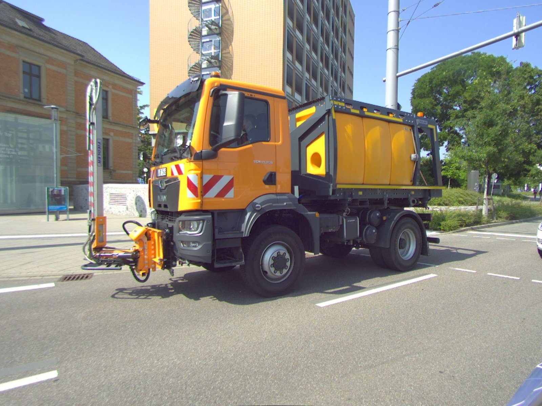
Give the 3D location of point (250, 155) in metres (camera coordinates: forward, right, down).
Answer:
(4.65, -0.28, -0.64)

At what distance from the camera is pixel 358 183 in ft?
18.9

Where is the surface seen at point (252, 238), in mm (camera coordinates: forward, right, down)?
(4893, -270, 500)

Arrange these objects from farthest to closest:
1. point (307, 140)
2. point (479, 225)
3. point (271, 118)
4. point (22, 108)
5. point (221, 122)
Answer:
point (22, 108)
point (479, 225)
point (221, 122)
point (307, 140)
point (271, 118)

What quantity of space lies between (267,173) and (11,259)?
6.01 meters

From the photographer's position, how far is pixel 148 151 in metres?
5.79

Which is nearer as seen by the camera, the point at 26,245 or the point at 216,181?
the point at 216,181

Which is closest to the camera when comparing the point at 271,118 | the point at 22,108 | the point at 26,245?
the point at 271,118

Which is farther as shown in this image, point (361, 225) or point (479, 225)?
point (479, 225)

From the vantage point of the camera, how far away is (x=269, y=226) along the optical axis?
4890mm

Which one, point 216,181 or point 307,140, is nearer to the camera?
point 216,181

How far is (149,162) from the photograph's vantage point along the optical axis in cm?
586

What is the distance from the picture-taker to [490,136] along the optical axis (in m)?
15.7

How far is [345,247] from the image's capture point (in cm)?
813

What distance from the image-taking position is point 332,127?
18.4ft

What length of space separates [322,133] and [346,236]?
1779 mm

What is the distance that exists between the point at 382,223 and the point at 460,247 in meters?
4.16

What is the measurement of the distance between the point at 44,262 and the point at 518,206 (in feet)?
72.1

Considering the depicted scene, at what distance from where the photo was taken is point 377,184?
238 inches

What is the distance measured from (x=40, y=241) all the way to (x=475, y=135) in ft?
64.6

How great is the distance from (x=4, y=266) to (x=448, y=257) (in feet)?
30.6

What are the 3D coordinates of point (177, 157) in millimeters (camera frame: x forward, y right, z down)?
(4698, -1298, -607)

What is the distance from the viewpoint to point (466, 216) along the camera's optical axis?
45.6 feet
